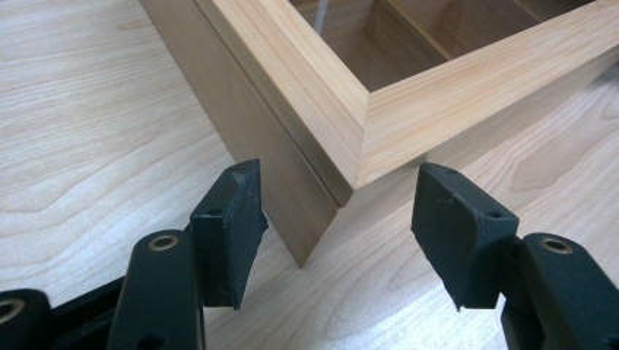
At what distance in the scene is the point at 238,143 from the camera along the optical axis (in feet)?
0.49

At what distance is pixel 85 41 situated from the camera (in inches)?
7.69

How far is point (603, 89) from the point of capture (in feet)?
0.86

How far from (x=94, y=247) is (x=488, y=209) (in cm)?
15.6

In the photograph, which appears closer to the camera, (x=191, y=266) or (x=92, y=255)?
(x=191, y=266)

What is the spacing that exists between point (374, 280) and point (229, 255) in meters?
0.10

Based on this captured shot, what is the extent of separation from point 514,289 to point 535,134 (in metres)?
0.20

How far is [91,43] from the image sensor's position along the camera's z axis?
196mm

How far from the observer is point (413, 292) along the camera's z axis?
0.15 metres

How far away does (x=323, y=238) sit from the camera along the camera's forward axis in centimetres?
10.1

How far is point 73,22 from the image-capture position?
20.1cm

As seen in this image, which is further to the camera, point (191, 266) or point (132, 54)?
point (132, 54)

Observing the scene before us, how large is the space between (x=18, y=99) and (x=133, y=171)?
0.08 meters

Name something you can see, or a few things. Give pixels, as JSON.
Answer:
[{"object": "tea box", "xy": [321, 95]}]

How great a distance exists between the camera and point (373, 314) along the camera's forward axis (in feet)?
0.48

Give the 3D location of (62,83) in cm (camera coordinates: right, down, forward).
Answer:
(-14.0, -5.2, 17.8)

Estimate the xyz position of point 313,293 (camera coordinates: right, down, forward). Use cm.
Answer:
(0.2, 5.5, 14.7)

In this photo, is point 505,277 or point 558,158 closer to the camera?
point 505,277
